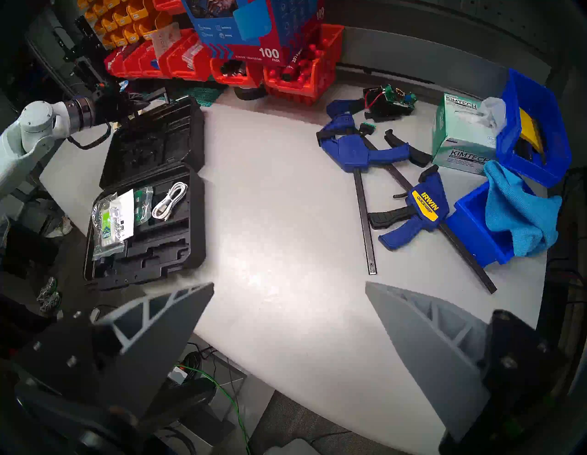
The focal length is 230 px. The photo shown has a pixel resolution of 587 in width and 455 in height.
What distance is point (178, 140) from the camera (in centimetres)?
53.1

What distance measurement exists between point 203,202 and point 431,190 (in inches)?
16.70

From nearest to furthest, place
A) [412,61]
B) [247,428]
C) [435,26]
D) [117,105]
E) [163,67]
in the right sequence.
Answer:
[435,26], [412,61], [117,105], [163,67], [247,428]

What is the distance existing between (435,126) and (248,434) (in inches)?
53.87

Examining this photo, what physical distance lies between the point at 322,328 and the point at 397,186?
278 mm

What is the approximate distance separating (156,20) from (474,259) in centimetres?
92.1

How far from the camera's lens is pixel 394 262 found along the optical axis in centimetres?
34.4

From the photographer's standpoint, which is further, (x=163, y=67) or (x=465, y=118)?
(x=163, y=67)

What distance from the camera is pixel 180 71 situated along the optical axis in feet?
1.626

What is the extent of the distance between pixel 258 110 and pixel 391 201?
39.4 cm

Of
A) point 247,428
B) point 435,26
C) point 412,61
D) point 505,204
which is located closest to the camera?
point 505,204

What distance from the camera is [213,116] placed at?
1.879ft

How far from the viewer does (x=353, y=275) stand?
1.139 feet

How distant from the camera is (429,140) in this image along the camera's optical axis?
422mm

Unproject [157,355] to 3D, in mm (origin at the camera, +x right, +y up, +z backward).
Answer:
(-44, -43, -67)

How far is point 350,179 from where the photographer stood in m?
0.417

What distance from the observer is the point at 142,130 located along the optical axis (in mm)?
542

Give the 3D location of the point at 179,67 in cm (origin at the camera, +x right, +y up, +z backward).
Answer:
(-27.8, 40.0, -50.2)

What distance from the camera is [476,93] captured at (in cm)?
35.5

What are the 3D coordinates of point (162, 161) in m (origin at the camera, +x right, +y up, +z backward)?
(-0.302, 0.153, -0.505)

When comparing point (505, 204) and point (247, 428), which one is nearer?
point (505, 204)

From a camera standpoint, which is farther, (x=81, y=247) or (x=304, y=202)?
(x=81, y=247)
